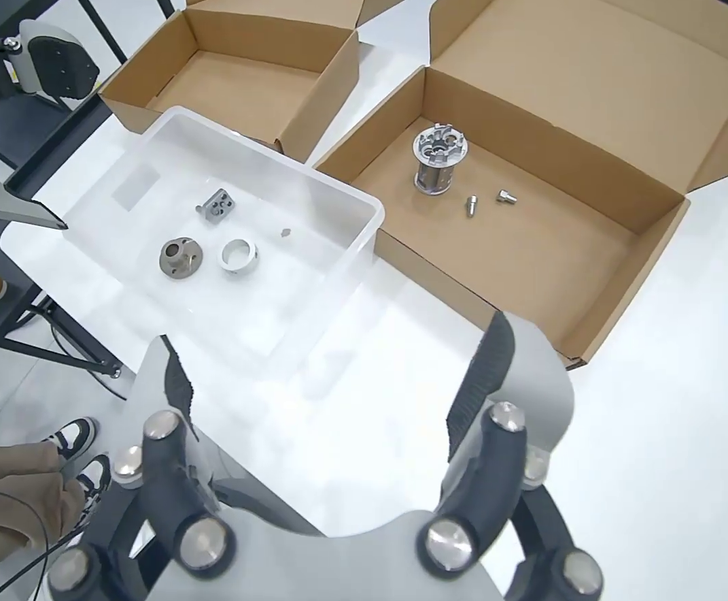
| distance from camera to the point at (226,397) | 33.7 centimetres. |
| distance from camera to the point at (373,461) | 30.9 centimetres. |
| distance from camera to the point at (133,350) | 36.1 centimetres. |
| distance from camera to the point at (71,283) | 40.3 centimetres. |
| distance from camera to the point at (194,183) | 42.7 centimetres. |
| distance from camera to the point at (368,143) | 39.4 centimetres. |
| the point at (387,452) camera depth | 31.1 centimetres. |
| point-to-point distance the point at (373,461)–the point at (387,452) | 1.5 centimetres. |
